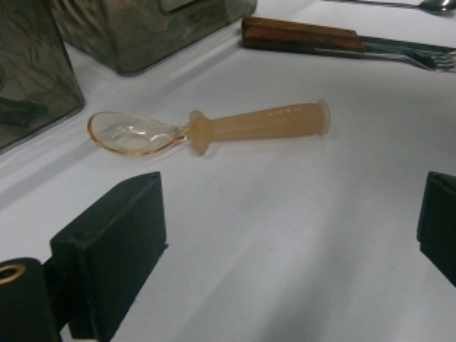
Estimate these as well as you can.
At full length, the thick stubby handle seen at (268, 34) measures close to 9.7 centimeters.
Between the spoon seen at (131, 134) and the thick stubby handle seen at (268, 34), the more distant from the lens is the thick stubby handle.
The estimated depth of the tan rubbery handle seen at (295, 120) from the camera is 18.5 centimeters.
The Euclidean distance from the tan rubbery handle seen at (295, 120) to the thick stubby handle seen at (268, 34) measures 10.1 centimeters.
